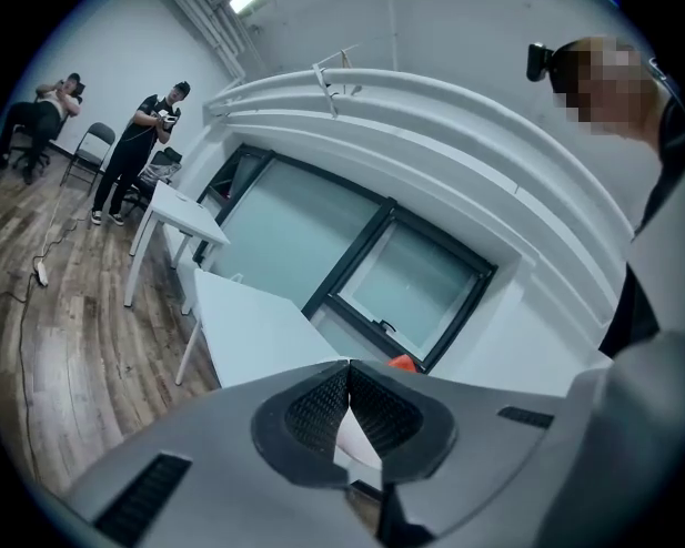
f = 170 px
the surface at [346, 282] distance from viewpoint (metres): 1.2
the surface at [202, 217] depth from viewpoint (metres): 1.1
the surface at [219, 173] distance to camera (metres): 2.0
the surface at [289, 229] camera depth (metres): 1.5
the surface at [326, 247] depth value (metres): 1.3
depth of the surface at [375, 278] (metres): 1.2
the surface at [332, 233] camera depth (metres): 1.3
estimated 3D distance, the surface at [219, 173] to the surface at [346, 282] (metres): 2.5
